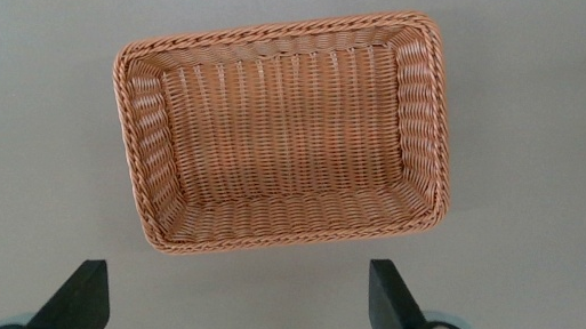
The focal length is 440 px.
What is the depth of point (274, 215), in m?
0.517
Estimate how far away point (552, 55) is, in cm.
50.9
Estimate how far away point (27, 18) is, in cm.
51.3
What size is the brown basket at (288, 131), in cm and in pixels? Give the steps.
True size ≈ 33.5 cm
Opposite edges: (126, 148), (445, 119)
Size in the image = sqrt((445 - 126)^2 + (148 - 119)^2) = 320 px
